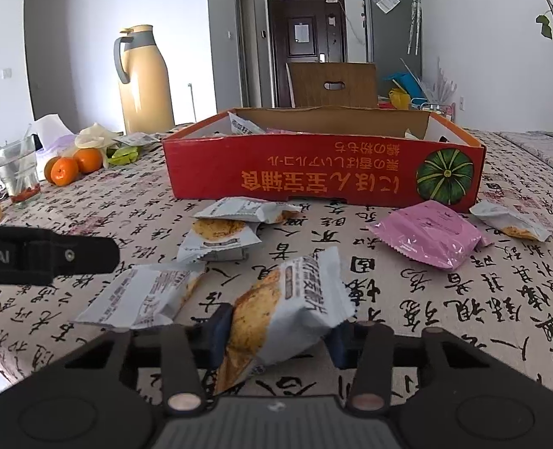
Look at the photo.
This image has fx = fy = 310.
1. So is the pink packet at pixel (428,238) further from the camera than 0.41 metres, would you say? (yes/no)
no
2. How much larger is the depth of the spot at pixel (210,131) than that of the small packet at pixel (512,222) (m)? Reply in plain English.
Depth difference is 0.194 metres.
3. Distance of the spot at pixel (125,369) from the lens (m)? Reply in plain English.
Roughly 0.066 metres.
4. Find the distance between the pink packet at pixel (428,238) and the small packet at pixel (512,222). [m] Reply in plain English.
It comes to 0.112 metres.
